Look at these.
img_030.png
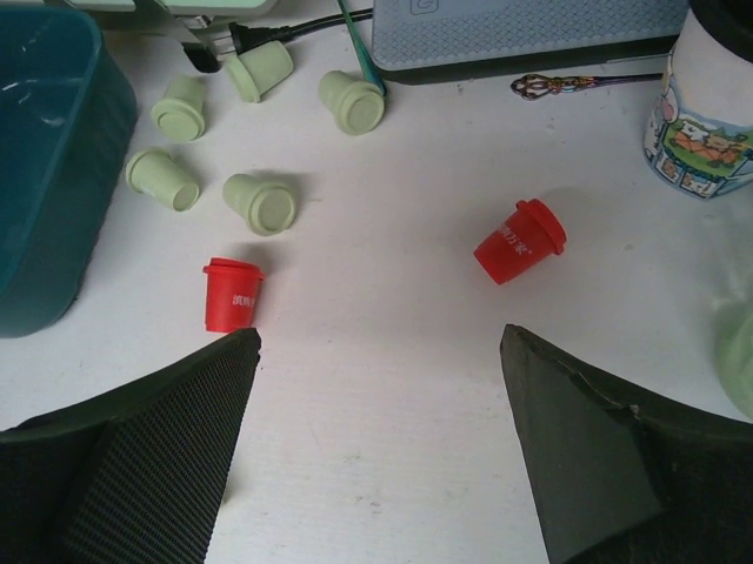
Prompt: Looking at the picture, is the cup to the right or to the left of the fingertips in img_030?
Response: right

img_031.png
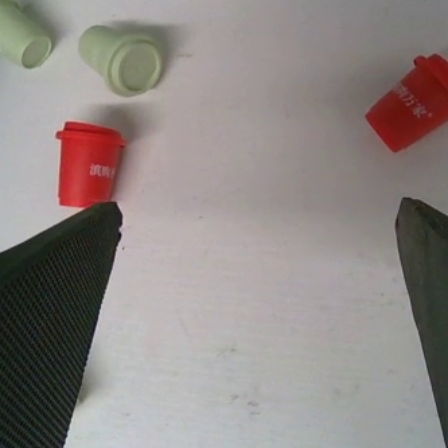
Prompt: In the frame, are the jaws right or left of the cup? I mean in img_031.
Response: left

